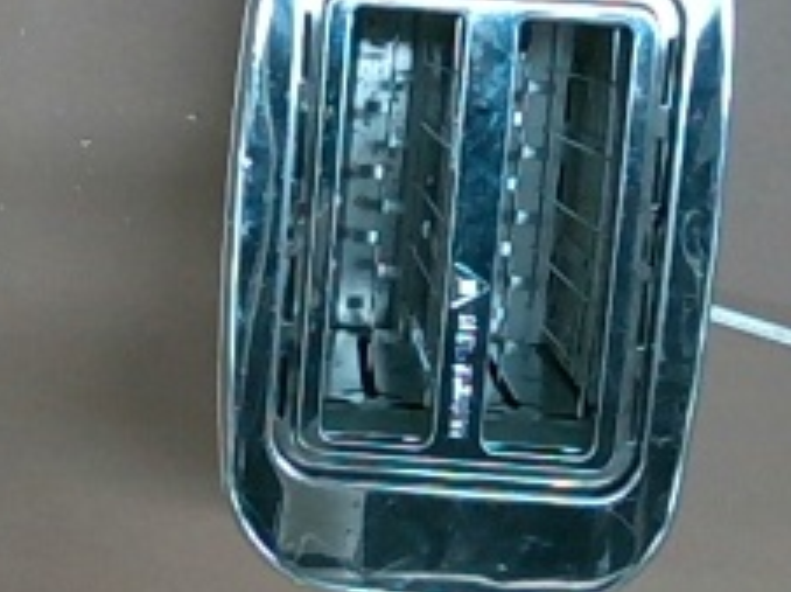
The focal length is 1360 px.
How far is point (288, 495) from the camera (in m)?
0.438
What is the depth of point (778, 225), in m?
0.606
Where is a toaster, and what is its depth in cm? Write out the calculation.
Location: (474, 239)
Edge pixels: (228, 203), (720, 233)
Span in pixels = sqrt((720 - 228)^2 + (233 - 203)^2) = 493 px
True span ≈ 15.8 cm
Distance = focal length * true span / span in pixels = 1360 * 15.8 / 493 = 43.6 cm
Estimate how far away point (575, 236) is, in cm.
47.8
